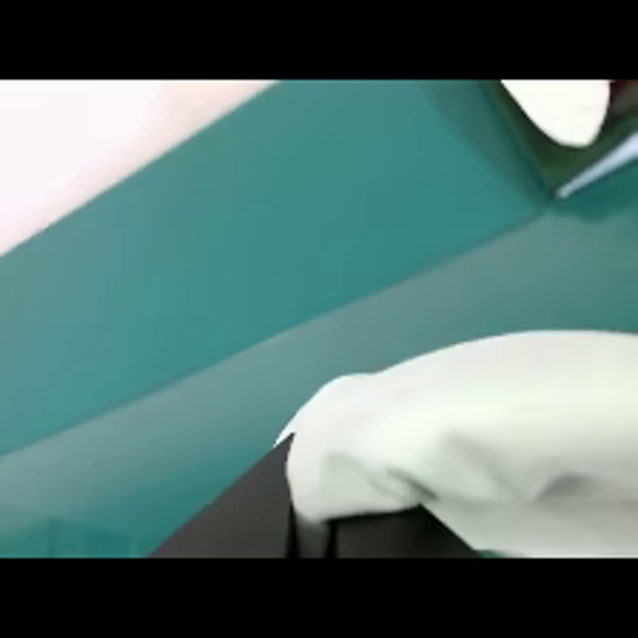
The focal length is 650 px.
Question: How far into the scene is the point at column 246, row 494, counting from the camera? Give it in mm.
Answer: 129 millimetres.

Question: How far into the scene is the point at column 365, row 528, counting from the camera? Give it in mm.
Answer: 119 millimetres.

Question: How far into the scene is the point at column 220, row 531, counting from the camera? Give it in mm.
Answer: 113 millimetres.

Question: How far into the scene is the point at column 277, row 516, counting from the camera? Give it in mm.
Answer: 125 millimetres.

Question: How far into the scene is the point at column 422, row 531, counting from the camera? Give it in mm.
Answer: 112 millimetres.

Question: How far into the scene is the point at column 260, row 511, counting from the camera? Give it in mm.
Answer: 122 millimetres.

